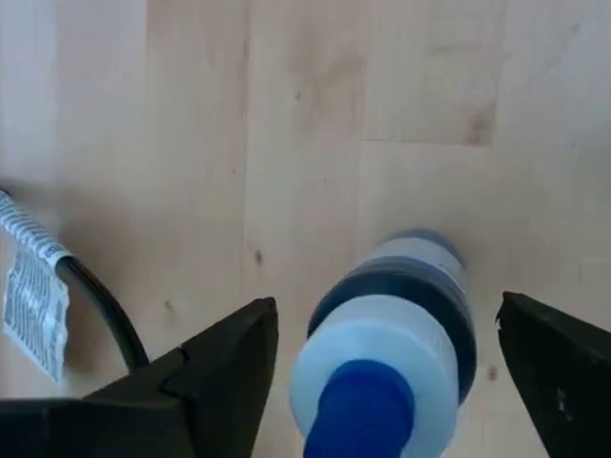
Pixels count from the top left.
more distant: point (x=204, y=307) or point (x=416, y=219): point (x=204, y=307)
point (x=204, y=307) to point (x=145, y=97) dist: 94 mm
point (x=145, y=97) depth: 183 mm
